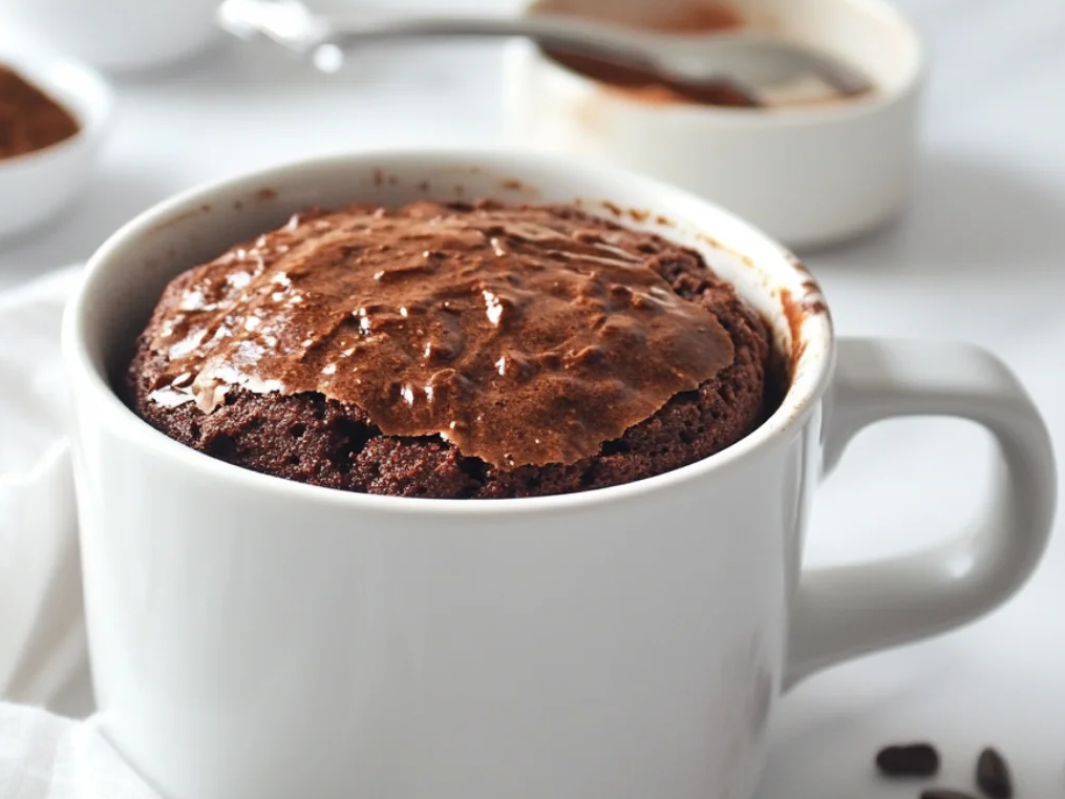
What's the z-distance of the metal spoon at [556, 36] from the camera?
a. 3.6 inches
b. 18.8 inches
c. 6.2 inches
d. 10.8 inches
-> b.
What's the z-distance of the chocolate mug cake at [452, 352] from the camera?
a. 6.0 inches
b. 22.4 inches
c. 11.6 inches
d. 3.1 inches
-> c.
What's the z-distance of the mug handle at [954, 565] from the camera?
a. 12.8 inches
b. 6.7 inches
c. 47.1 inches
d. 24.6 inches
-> a.
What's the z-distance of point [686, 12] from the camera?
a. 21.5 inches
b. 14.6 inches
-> a.
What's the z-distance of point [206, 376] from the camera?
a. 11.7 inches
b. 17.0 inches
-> a.
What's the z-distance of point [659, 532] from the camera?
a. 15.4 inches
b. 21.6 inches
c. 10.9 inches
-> c.
